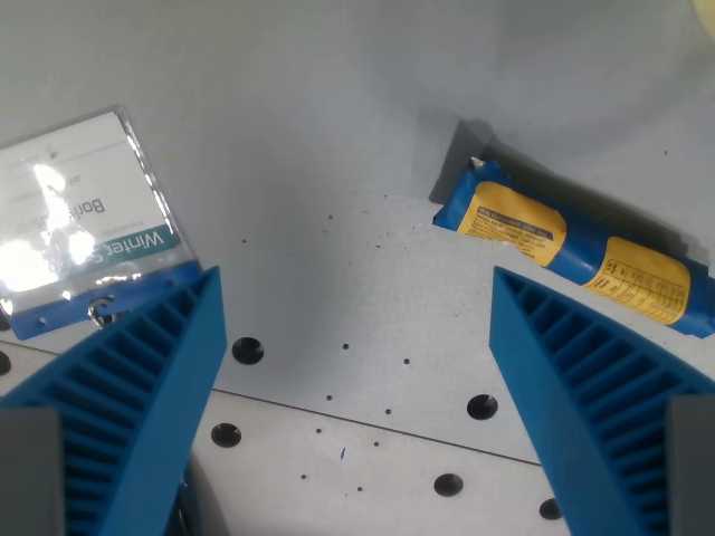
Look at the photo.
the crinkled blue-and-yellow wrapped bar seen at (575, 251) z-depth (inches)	12.7
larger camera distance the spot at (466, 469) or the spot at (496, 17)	spot at (466, 469)
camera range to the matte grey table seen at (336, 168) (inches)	13.3
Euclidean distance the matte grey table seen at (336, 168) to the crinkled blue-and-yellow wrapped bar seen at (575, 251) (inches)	4.8
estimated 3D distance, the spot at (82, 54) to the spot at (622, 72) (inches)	9.9
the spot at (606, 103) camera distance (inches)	12.8
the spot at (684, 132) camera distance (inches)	13.0
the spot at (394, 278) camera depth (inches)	14.3
